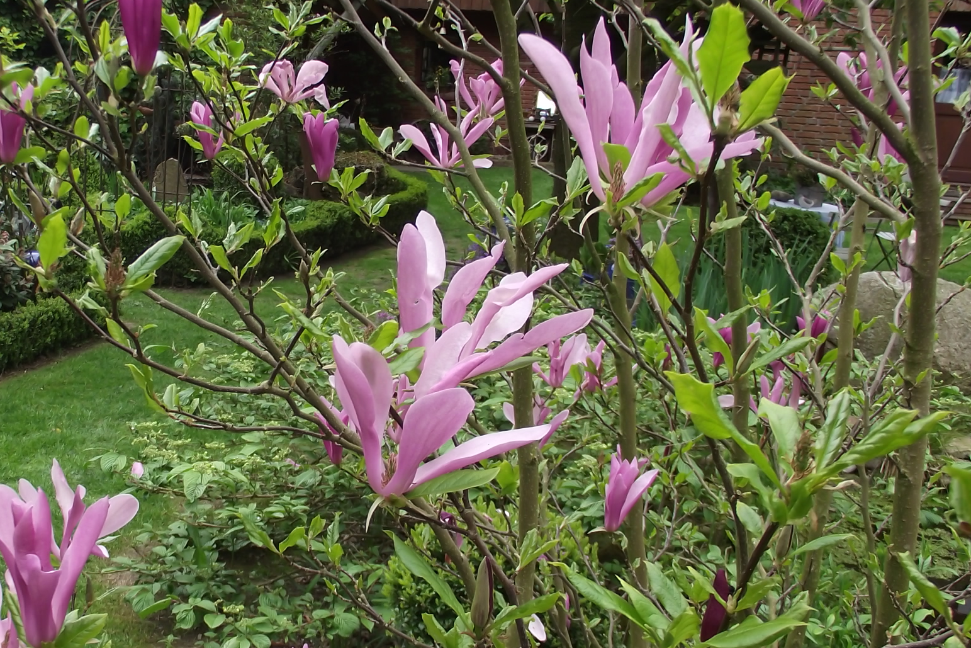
farther object (the pink magnolia flower @ [625, 123] | the young leaf @ [723, 51]): The pink magnolia flower
depth of the surface at [136, 21]: 80 centimetres
the surface at [36, 602] depth (from camera): 63 centimetres
distance the surface at [36, 602] to the young leaf @ [723, 51]: 47 centimetres
the surface at [642, 181] depth (from camera): 63 centimetres
range to the surface at [49, 587]: 63 centimetres
distance the pink magnolia flower @ [625, 123] to the surface at [136, 21]: 38 centimetres
